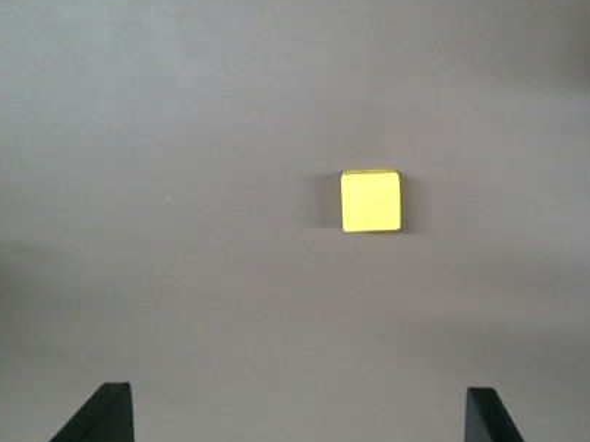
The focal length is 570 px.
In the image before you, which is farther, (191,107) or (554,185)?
(191,107)

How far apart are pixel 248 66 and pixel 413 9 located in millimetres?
161

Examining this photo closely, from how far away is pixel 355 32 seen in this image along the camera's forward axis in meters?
0.509

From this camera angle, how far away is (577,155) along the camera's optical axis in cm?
49.9

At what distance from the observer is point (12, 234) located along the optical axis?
1.934 ft

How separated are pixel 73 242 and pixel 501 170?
16.59 inches

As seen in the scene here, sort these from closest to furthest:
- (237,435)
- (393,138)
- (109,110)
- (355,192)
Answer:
(355,192) < (393,138) < (109,110) < (237,435)

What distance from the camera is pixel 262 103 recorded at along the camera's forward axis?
53.2 cm

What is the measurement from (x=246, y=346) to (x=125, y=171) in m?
0.208

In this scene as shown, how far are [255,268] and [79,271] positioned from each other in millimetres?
178

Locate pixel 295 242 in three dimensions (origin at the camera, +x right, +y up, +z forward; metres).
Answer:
(0.001, -0.020, 0.550)

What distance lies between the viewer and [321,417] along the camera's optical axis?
57.6 cm

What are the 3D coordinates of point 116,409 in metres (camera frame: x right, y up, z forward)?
(-0.044, -0.047, 0.146)

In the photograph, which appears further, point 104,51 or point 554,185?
point 104,51

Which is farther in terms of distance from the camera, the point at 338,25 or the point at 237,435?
the point at 237,435

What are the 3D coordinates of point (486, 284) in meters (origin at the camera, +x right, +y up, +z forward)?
(0.183, -0.061, 0.530)

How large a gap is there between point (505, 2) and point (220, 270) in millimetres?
366

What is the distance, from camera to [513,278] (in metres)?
0.526

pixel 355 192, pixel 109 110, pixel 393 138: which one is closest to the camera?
pixel 355 192

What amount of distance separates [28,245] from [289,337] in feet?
0.907

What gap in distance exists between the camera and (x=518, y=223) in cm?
51.7

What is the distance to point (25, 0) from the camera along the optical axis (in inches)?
21.57

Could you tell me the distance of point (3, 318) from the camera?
0.606 meters
